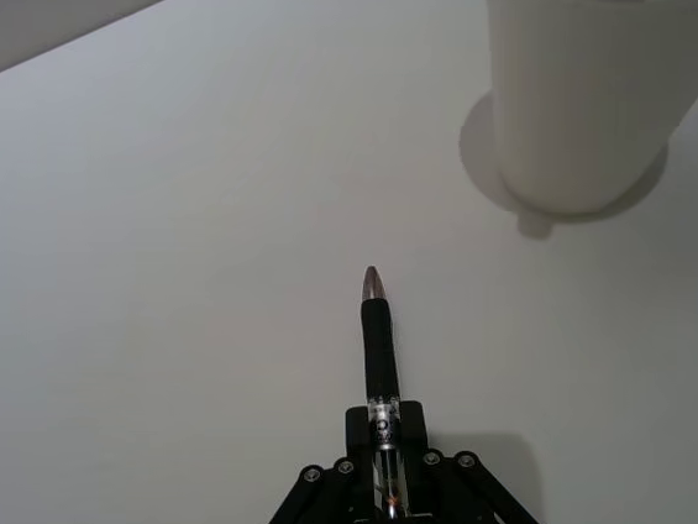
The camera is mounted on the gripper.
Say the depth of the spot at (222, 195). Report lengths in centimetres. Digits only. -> 23.9
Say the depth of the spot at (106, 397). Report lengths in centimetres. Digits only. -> 20.0
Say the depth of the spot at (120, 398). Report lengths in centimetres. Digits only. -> 19.9
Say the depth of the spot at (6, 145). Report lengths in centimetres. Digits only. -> 28.3
